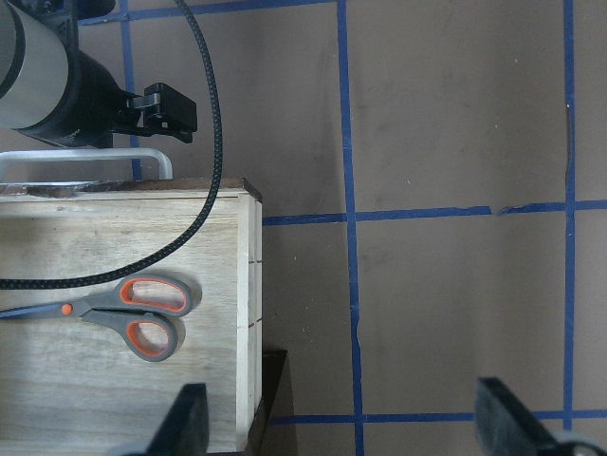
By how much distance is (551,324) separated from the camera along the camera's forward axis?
0.494 metres

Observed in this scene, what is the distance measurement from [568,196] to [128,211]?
17.85 inches

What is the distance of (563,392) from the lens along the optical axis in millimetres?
501

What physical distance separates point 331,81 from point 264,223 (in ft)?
0.574

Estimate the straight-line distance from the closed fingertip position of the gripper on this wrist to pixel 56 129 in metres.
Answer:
0.266

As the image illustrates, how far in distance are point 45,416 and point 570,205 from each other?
57.3cm

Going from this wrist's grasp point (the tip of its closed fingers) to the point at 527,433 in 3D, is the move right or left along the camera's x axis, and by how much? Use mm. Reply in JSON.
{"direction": "right", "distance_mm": 44}

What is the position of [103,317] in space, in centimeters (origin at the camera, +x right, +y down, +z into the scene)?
(-18.4, 8.0, 40.2)

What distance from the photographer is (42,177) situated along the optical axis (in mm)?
519

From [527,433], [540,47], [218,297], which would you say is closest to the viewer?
[527,433]

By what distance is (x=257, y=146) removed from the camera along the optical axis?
49.7 centimetres

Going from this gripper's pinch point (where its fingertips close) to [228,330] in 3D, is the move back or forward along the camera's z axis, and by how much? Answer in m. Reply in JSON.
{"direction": "forward", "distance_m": 0.241}

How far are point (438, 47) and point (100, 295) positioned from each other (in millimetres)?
425

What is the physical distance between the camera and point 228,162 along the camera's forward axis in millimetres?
501

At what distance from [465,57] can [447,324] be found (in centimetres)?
29.4

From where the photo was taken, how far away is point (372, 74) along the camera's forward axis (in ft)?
1.575

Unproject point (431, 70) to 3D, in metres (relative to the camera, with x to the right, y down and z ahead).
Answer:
(0.136, -0.172, 0.475)

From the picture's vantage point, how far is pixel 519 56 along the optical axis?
0.467m

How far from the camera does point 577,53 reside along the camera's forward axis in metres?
0.463

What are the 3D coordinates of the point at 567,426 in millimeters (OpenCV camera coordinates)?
(303, 226, 504)

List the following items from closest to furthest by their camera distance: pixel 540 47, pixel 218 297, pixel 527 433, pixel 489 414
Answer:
pixel 527 433
pixel 489 414
pixel 218 297
pixel 540 47

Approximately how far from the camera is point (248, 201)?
0.361 m

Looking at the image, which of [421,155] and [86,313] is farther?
[421,155]

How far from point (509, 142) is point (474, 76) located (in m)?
0.081

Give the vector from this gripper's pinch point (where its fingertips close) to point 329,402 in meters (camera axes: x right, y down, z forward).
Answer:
(0.017, 0.146, 0.361)

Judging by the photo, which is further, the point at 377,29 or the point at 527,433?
the point at 377,29

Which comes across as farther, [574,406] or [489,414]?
[574,406]
